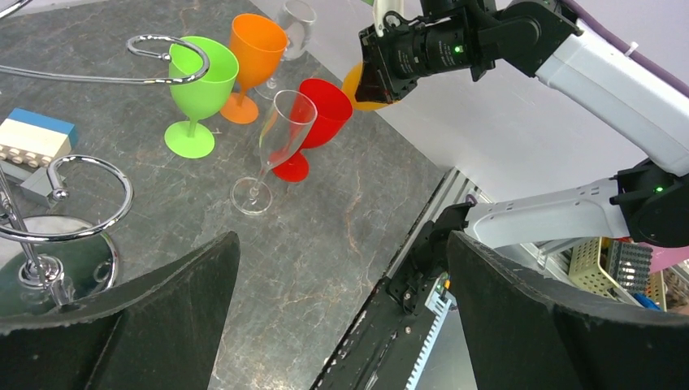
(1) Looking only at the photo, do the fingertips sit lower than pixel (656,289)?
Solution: no
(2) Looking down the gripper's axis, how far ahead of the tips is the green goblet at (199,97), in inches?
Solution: 11.8 in
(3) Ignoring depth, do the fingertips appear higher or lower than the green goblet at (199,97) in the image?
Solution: lower
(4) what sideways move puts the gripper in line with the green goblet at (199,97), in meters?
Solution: 0.187 m left
